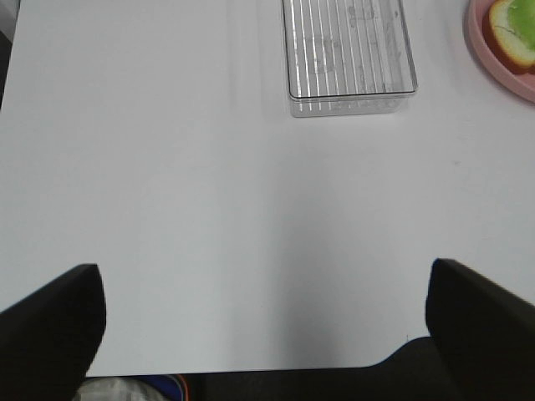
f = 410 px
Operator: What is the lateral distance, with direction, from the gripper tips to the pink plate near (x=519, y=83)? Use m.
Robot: right: 0.276
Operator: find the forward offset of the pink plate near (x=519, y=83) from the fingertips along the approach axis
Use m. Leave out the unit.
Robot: 0.347
